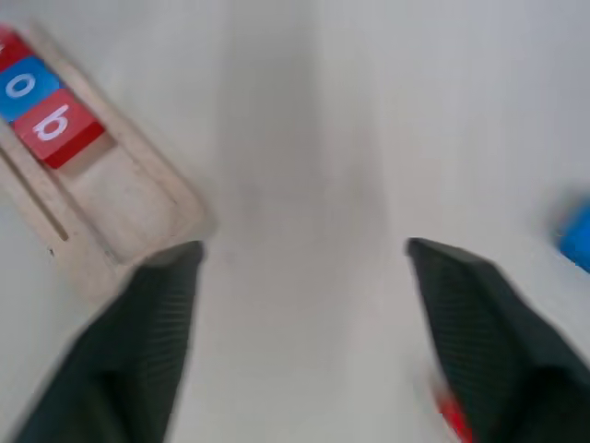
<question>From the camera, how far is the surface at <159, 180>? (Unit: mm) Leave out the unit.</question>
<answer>172</answer>
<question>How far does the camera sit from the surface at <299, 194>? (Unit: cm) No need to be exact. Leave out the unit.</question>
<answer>16</answer>
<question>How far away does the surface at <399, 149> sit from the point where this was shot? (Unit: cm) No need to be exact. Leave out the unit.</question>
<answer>17</answer>
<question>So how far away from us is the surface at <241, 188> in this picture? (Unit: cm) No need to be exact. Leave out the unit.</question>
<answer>17</answer>
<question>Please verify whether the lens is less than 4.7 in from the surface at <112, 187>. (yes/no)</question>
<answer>No</answer>
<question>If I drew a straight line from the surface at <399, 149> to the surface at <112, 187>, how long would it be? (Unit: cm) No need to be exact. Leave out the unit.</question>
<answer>14</answer>
